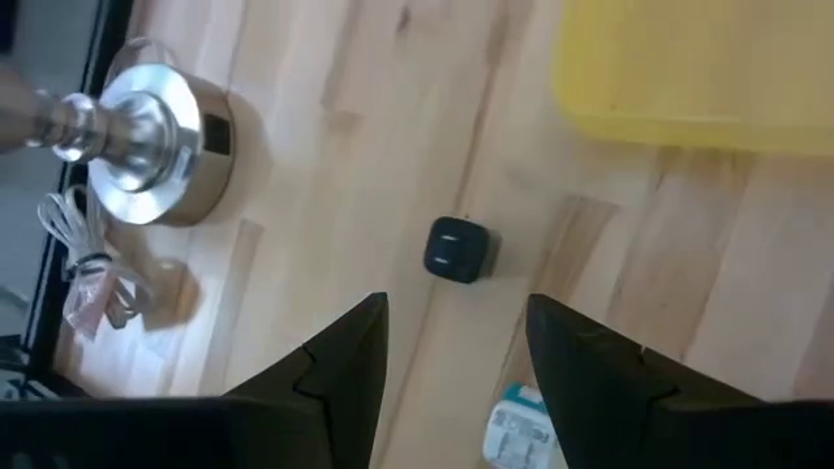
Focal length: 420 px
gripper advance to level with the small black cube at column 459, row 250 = 10.8 centimetres
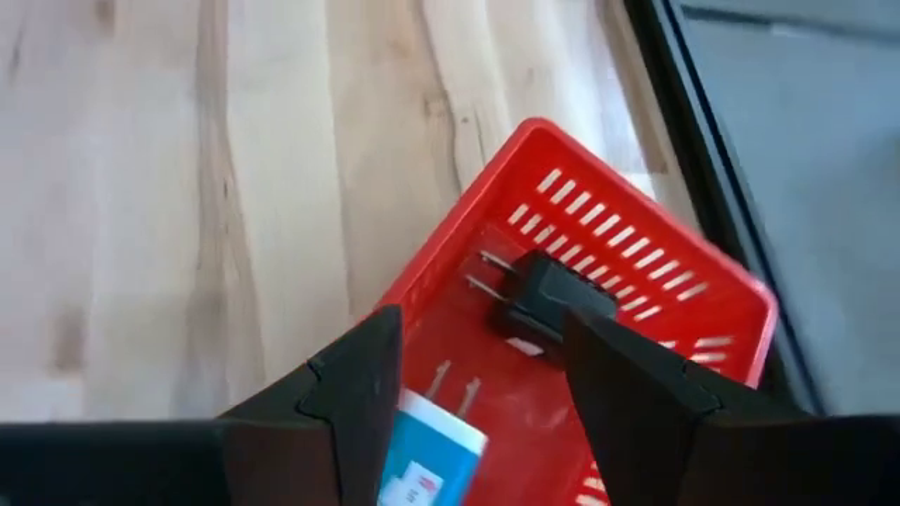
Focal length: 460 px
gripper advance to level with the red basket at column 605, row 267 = 8.2 centimetres
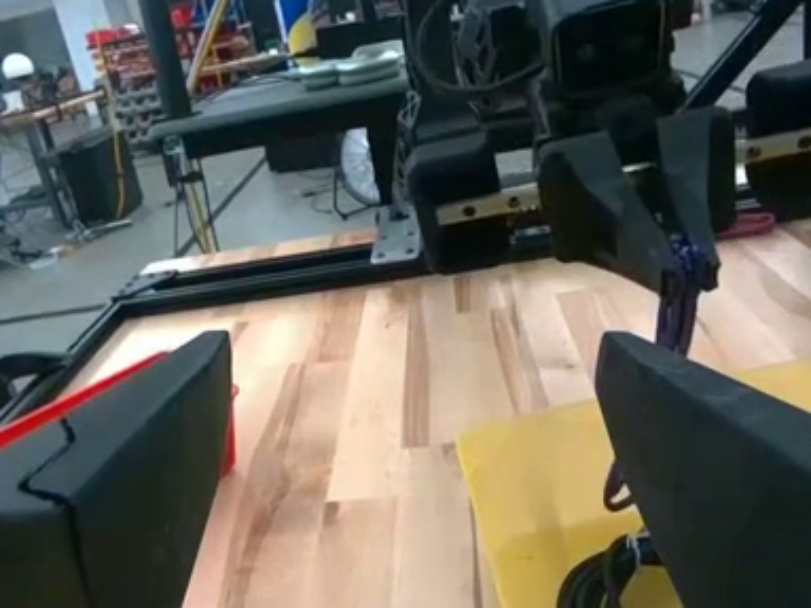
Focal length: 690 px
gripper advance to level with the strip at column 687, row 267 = 11.7 centimetres
